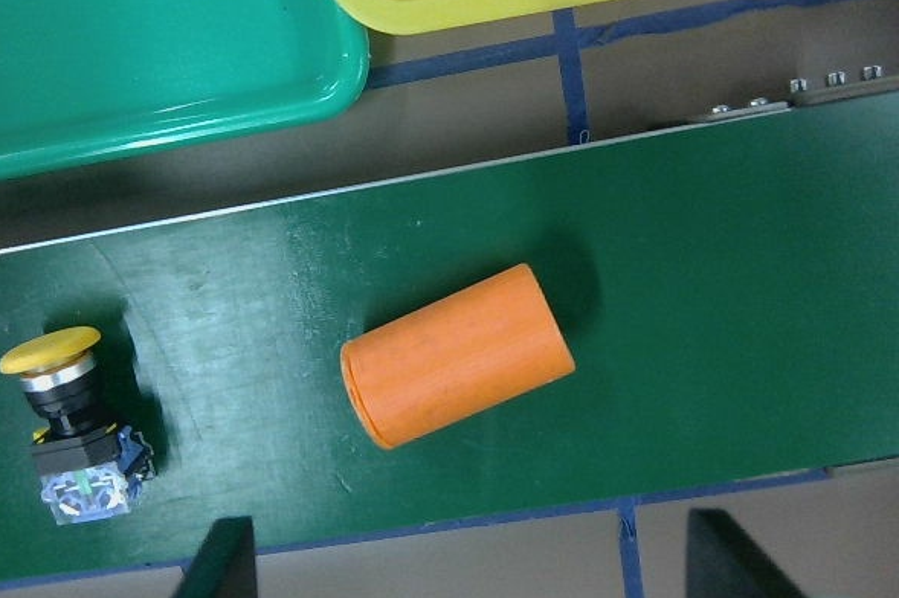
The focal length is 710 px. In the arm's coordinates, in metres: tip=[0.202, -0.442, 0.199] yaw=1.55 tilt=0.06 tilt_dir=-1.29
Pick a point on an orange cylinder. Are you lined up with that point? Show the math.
Orange cylinder: at (473, 350)
Where the gripper would land: (461, 389)
Error right in the picture ~ 0.005 m
Error up in the picture ~ 0.014 m
Picture right, in the arm's axes = (cos(yaw), sin(yaw)) = (cos(1.55), sin(1.55)) = (0.021, 1.000)
Picture up, in the arm's axes = (-sin(yaw), cos(yaw)) = (-1.000, 0.021)
Move = error right * picture right + error up * picture up = 0.005 * (0.021, 1.000) + 0.014 * (-1.000, 0.021) = (-0.014, 0.005) m
Target = tip + move = (0.202, -0.442) + (-0.014, 0.005) = (0.188, -0.437) m
Length of the move = sqrt((-0.014)**2 + 0.005**2) = 0.015 m
Lined up (within 0.02 m)? 0.015 < 0.02, so yes
